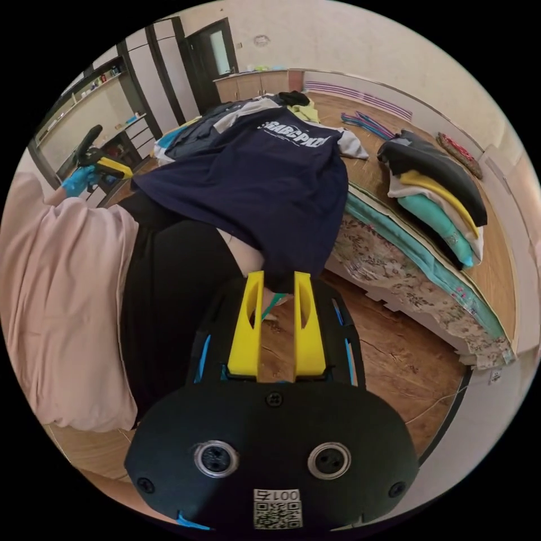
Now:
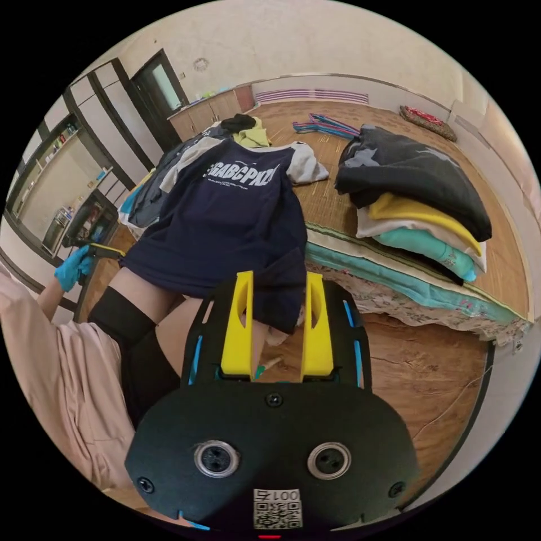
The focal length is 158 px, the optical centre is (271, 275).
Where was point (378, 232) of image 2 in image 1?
[405, 194]
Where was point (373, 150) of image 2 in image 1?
[409, 141]
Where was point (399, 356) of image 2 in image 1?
[386, 347]
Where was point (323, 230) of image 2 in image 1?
[360, 189]
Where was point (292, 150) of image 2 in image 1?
[339, 132]
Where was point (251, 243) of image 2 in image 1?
[304, 177]
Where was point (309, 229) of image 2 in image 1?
[350, 185]
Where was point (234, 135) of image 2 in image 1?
[288, 107]
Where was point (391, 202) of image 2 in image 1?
[417, 176]
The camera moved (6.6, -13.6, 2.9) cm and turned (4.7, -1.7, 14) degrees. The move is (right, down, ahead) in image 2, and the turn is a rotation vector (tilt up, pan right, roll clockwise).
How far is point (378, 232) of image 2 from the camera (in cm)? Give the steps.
Match in image 1: (405, 194)
Lens distortion: too large to triangulate
Estimated depth ≈ 19.7 cm
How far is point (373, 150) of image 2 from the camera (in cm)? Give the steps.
Match in image 1: (409, 141)
Lens distortion: too large to triangulate
Estimated depth ≈ 16.3 cm
